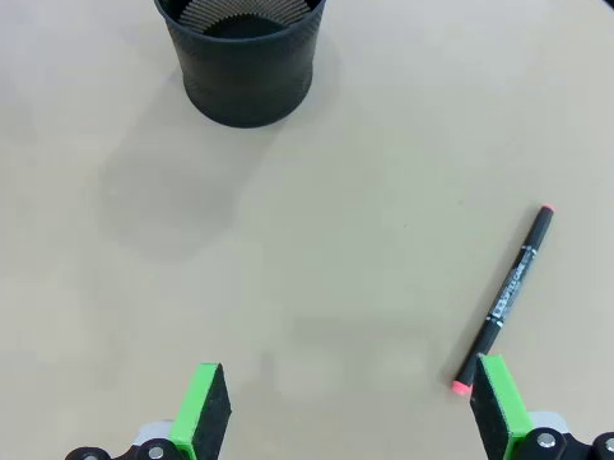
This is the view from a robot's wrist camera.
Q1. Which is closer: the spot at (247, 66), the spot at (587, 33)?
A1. the spot at (247, 66)

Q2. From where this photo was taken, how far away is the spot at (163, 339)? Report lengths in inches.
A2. 9.9 inches

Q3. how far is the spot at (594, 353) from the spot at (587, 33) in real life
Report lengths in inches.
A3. 10.2 inches

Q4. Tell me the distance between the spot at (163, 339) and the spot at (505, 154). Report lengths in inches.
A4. 9.6 inches

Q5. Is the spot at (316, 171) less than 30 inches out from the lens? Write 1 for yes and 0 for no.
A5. 1

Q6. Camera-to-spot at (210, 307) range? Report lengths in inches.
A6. 10.1 inches

